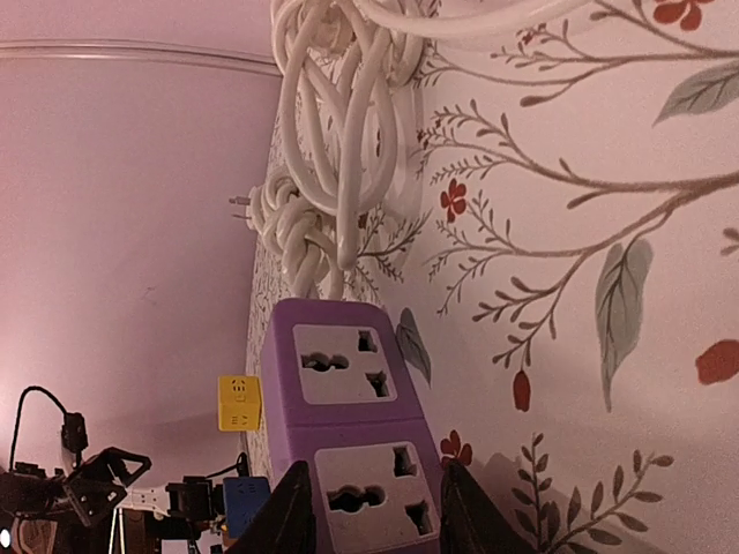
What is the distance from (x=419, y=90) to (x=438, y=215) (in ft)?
0.187

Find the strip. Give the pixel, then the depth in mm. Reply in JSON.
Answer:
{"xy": [335, 369], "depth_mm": 126}

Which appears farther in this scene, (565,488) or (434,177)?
(434,177)

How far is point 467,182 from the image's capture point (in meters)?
0.117

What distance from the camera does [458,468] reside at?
84 mm

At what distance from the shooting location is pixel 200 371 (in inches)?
29.66

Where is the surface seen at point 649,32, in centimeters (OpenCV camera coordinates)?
(5.8, -5.0, 5.7)

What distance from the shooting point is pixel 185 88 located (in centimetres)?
58.5

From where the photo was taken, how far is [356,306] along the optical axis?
151mm

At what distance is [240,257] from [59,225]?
366 mm

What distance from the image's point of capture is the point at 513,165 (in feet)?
0.323

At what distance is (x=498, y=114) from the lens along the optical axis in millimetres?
104

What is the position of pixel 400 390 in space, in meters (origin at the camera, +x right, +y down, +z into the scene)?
(0.010, 0.039, 0.129)

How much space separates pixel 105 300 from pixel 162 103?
38.4 cm

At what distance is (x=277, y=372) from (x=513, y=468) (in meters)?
0.074

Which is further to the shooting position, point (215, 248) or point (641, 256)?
point (215, 248)

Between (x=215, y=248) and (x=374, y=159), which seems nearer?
(x=374, y=159)

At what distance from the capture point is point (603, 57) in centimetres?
6.9
